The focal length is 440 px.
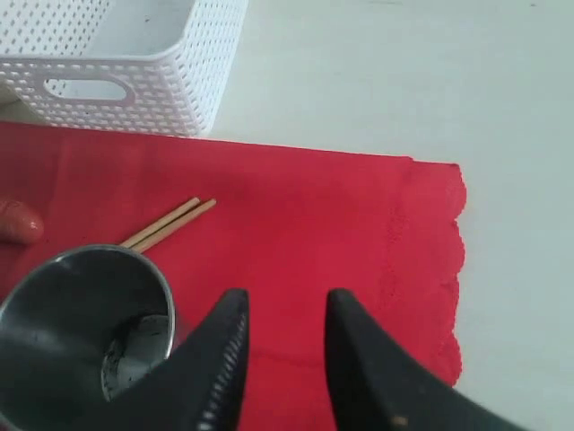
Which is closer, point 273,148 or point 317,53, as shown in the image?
point 273,148

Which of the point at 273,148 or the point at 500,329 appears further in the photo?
the point at 273,148

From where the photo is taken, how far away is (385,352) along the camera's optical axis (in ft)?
0.277

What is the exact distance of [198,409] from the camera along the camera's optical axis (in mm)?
65

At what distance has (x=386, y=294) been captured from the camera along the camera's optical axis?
9.82 inches

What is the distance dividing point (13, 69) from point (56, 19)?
0.314 ft

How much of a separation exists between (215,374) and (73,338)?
175 millimetres

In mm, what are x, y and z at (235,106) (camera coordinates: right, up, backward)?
(-38, 70, -340)

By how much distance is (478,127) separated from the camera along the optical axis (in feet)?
1.015

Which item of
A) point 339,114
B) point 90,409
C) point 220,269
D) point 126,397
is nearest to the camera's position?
point 126,397

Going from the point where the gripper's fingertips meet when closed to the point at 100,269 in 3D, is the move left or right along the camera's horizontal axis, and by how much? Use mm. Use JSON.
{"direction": "left", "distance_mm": 87}

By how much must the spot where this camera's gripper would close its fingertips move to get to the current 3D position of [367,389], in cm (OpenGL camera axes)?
(1.2, 0.2, 4.6)

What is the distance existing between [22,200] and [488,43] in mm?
364

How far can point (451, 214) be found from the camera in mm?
266

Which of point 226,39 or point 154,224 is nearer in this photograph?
point 154,224

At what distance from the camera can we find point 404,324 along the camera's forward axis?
241mm

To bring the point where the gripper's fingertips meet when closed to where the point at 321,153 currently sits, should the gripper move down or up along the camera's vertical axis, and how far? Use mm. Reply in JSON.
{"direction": "up", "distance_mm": 63}

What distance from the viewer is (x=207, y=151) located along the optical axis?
0.303m

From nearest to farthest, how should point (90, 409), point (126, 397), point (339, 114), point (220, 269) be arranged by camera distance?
point (126, 397) → point (90, 409) → point (220, 269) → point (339, 114)

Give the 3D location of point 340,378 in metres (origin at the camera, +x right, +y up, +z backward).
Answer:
(0.012, -0.040, -0.099)

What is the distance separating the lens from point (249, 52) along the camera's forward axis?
0.370m

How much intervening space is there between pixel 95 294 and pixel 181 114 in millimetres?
131

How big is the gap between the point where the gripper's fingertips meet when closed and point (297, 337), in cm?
13.1

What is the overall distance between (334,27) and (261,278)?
0.759 ft

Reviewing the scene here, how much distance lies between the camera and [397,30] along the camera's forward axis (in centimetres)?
36.7

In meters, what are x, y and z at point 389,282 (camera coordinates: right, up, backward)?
(0.059, -0.048, -0.252)

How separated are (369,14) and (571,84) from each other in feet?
0.541
